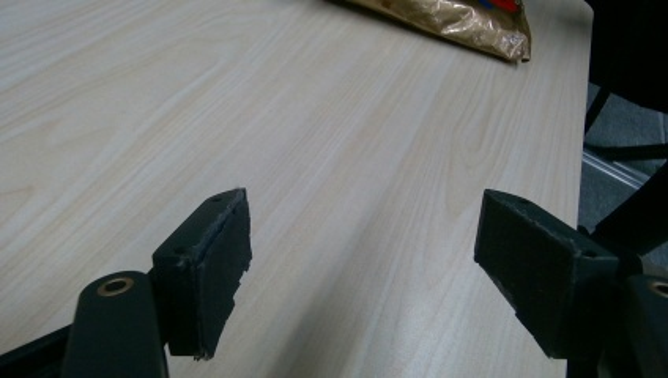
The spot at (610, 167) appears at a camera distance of 122.0 centimeters.
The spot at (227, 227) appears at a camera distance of 8.2 centimeters.
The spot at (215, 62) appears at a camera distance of 20.4 centimeters.
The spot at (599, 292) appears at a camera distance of 6.7 centimeters.
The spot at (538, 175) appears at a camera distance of 21.0 centimeters.
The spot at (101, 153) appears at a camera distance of 15.8 centimeters.
